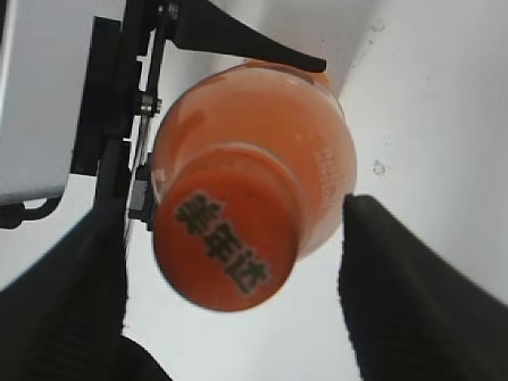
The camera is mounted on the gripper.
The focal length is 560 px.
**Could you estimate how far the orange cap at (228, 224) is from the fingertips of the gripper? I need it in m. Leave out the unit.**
0.013

